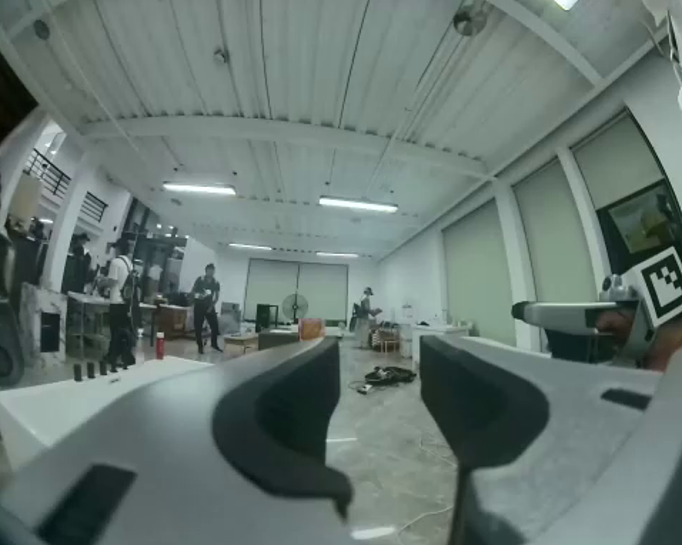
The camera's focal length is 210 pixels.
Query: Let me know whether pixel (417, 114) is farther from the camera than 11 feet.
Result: no
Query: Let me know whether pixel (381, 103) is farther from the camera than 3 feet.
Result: yes
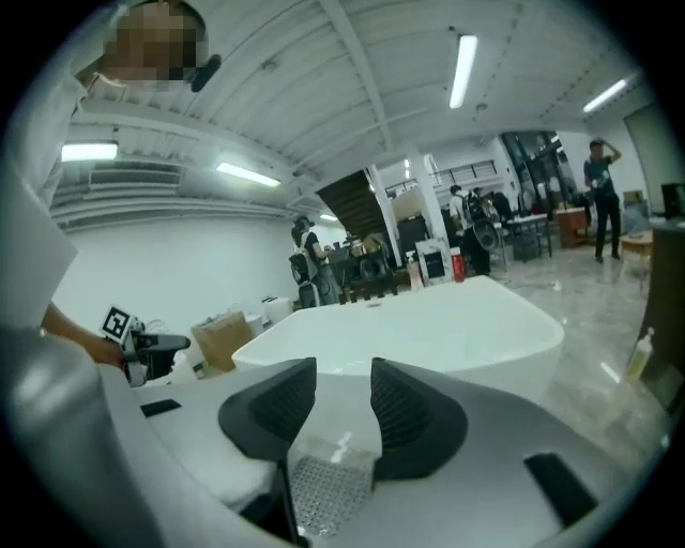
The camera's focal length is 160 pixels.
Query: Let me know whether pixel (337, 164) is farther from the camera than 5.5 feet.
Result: yes
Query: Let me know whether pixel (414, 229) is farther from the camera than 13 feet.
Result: no
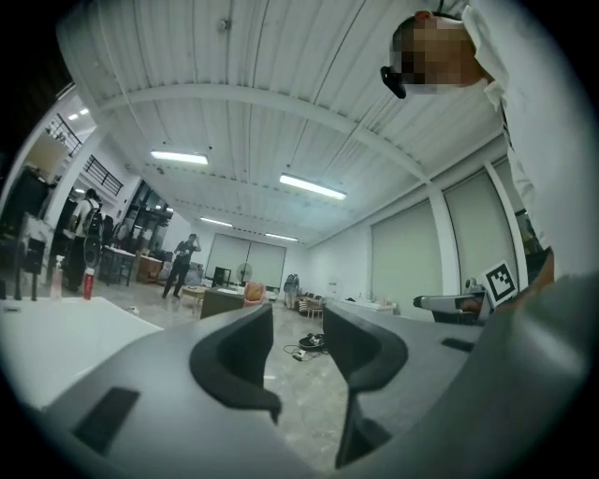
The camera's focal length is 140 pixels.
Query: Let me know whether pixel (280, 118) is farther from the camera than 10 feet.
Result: no
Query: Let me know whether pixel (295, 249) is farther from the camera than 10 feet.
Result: yes
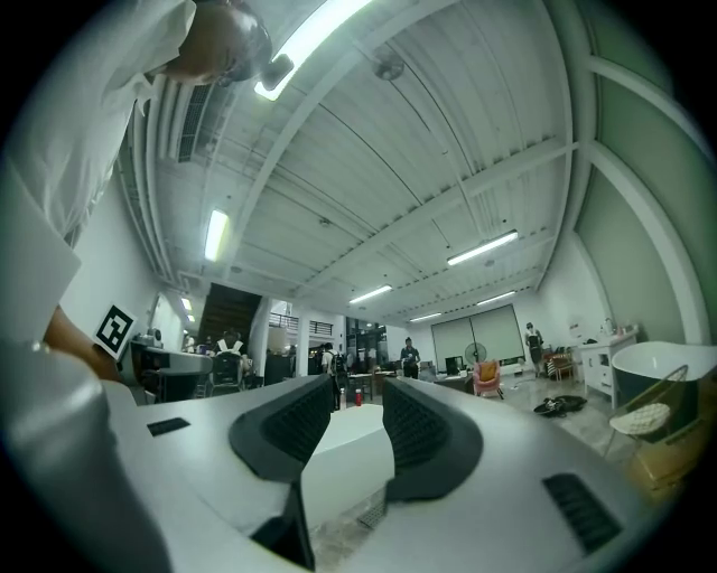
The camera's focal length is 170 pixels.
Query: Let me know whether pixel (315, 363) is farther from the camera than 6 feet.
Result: yes
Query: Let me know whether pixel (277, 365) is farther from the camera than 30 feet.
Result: no
